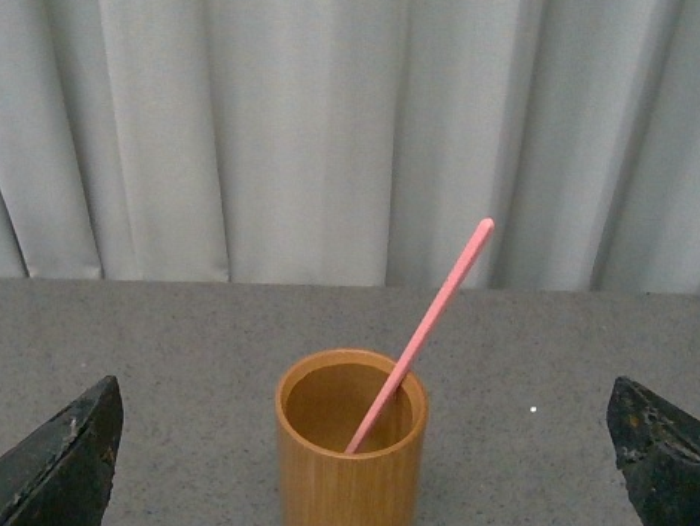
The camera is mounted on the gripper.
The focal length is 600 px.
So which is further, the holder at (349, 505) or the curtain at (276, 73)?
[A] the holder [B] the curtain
B

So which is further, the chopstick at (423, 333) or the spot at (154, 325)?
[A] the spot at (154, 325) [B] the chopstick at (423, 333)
A

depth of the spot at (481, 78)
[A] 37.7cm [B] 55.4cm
B

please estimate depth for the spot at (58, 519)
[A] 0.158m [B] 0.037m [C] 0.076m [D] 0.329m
C

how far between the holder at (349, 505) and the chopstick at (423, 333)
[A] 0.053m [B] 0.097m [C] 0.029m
B

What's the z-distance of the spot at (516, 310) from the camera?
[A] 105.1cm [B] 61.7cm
B

